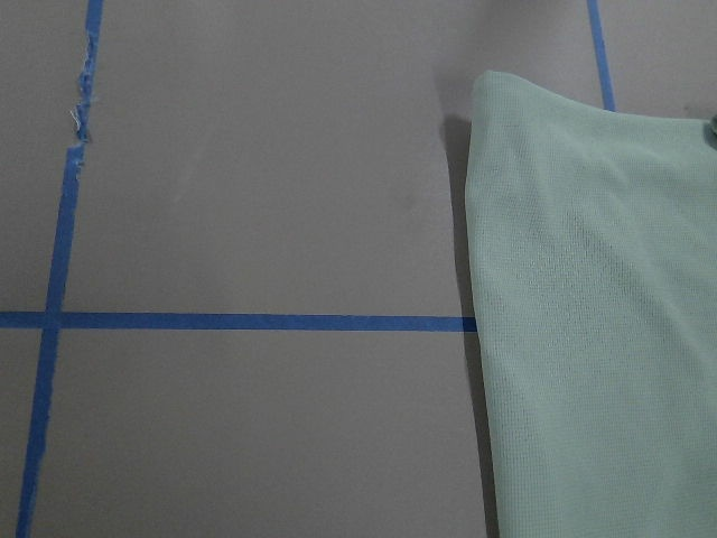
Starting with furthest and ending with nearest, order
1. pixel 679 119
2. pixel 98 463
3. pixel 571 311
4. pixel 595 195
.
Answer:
pixel 679 119 > pixel 595 195 > pixel 571 311 > pixel 98 463

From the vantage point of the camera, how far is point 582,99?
0.42m

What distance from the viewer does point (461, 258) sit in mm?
365

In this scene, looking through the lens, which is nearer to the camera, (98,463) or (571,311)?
(98,463)

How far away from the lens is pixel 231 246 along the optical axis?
339 millimetres

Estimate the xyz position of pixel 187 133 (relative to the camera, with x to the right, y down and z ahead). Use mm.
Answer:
(-116, -94, 353)

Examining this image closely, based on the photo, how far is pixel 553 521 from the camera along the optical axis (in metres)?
0.32

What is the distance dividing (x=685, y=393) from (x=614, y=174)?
0.17m

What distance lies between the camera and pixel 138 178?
1.114 ft

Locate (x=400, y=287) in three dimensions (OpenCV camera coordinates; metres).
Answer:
(0.028, 0.010, 0.352)

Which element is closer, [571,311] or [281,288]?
[281,288]

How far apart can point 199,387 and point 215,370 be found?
0.01 m

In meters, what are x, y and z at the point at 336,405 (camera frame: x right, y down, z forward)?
(-0.014, 0.083, 0.324)

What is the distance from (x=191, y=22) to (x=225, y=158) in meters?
0.11

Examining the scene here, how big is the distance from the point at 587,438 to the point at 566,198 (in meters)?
0.17

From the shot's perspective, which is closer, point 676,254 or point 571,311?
point 571,311

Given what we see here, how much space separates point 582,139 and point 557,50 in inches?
3.31

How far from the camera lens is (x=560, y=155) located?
393 mm

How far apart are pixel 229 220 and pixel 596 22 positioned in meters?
0.35

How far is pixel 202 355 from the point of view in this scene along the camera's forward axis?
31.8 cm

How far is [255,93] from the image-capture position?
0.37 meters

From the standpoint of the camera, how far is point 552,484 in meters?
0.33

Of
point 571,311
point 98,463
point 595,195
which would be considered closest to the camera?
point 98,463
